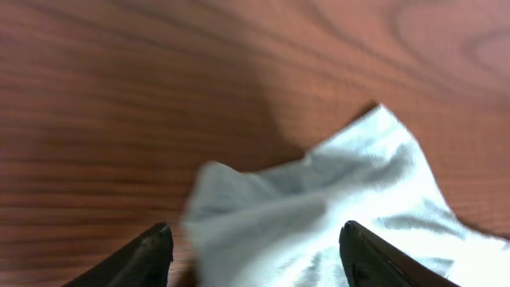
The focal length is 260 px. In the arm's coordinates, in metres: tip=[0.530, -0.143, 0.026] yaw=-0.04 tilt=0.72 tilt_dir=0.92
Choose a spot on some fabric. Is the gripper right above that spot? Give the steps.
Fabric: pixel (268, 215)
Where the gripper would land: (223, 220)
Offset right in the picture ≈ 0.024 m
Offset up in the picture ≈ 0.001 m
Picture right, in the arm's axes = (cos(yaw), sin(yaw)) = (cos(-0.04), sin(-0.04)) = (0.999, -0.040)
Picture up, in the arm's axes = (-sin(yaw), cos(yaw)) = (0.040, 0.999)
Move = offset right × picture right + offset up × picture up = 0.024 × (0.999, -0.040) + 0.001 × (0.040, 0.999) = (0.024, 0.000) m
Goal = tip + move = (0.530, -0.143) + (0.024, 0.000) = (0.554, -0.143) m
Length of the move = √(0.024² + 0.000²) = 0.024 m
Lined up (within 0.02 m)? 0.024 ≥ 0.02, so no
